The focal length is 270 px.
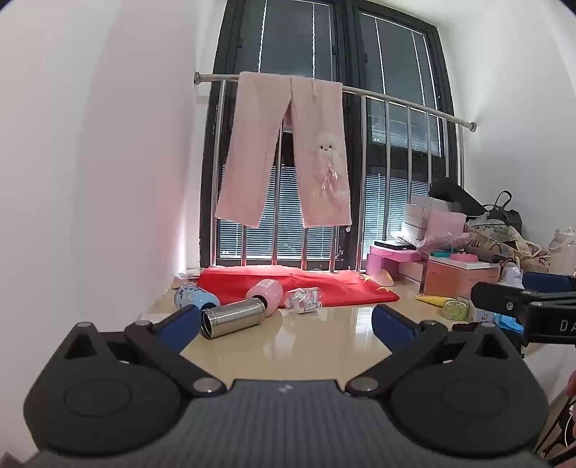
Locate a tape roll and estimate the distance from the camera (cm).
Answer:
(455, 308), 62.5 cm

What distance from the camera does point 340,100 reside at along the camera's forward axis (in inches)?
42.94

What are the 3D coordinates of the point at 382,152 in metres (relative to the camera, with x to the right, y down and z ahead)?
(0.492, -0.455, 1.279)

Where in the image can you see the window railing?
[405,103]

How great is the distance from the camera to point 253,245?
1.201 metres

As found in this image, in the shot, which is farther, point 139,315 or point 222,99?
point 222,99

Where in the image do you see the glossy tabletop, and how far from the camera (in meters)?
(323, 345), 0.529 meters

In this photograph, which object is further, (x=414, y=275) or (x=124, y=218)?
(x=414, y=275)

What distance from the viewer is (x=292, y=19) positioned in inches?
46.56

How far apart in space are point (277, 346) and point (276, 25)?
1588 mm

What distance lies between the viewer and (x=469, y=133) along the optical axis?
1.287 m

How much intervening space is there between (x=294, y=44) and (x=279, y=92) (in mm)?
478

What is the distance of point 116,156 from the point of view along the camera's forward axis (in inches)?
17.40

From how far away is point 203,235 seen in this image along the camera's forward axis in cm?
119.0

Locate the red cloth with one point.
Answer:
(323, 284)

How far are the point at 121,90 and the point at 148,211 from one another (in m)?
0.357

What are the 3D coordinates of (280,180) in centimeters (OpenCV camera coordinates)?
(-2.8, -26.5, 117.2)

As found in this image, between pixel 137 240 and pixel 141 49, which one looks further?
pixel 137 240

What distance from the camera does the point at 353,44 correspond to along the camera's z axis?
122.0 cm

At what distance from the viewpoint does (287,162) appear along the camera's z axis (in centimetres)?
116.9

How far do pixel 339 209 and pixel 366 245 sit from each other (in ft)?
1.116
